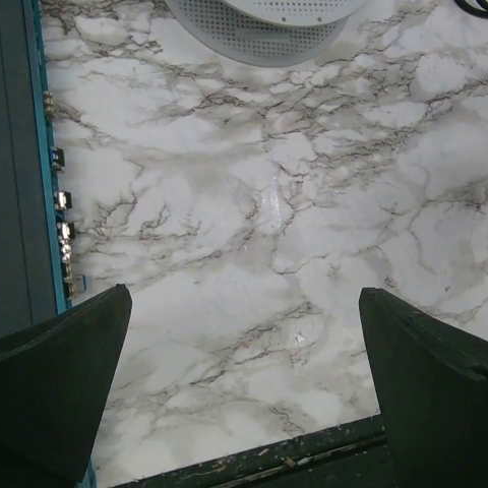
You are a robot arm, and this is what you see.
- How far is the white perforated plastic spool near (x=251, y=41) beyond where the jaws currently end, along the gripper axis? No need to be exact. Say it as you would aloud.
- Twelve inches
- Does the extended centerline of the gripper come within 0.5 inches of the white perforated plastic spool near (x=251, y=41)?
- No
